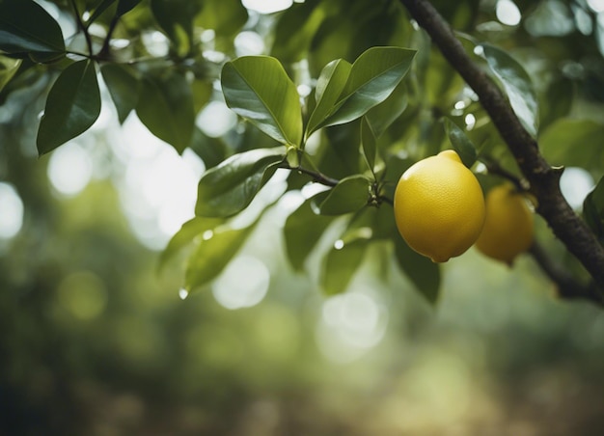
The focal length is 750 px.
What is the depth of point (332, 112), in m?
0.558
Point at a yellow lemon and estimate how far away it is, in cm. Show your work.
Location: (439, 206)
Edges: (437, 154), (441, 261)
Size in the image = √((441 − 437)² + (261 − 154)²) = 107 px
True size ≈ 7.8 cm
Distance from the camera = focal length × true size / size in the image = 750 × 7.8 / 107 = 54.7 cm
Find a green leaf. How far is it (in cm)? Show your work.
Location: (69, 106)
Edges: (41, 154), (93, 62)
Size in the image = √((93 − 41)² + (154 − 62)²) = 106 px
True size ≈ 8.4 cm
Distance from the camera = focal length × true size / size in the image = 750 × 8.4 / 106 = 59.4 cm
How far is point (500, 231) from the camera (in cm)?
71.0
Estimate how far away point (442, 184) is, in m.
0.543
